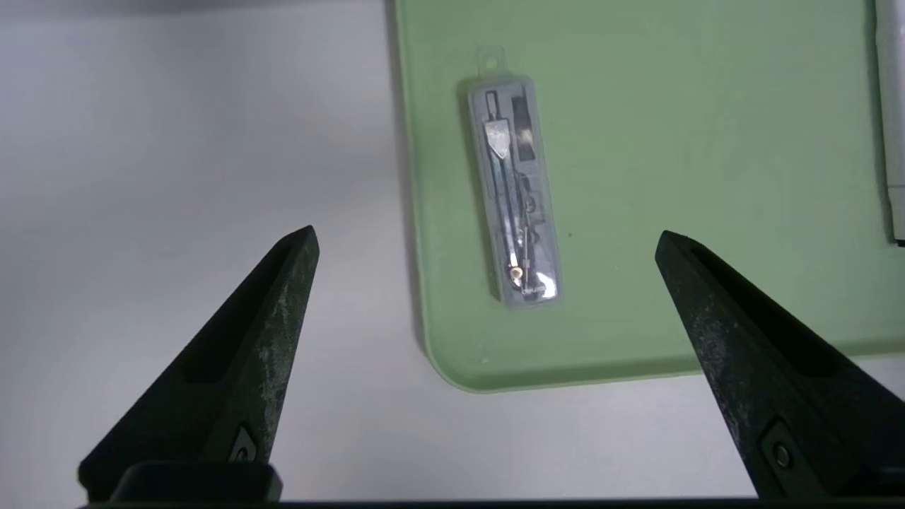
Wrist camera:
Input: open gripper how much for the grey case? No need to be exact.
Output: 4 cm
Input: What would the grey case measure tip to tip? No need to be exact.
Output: 12 cm
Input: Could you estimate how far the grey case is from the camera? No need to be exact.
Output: 25 cm
